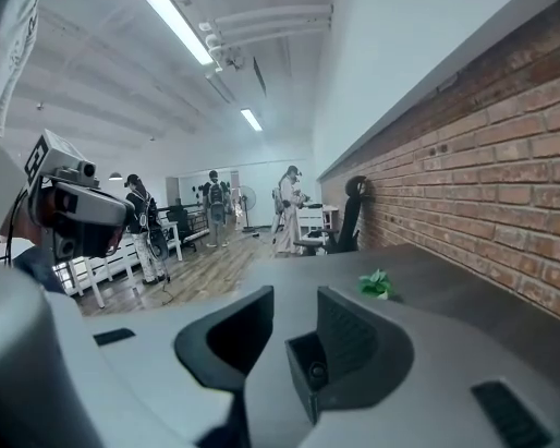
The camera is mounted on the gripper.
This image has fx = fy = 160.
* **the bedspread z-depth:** Bedspread not visible.
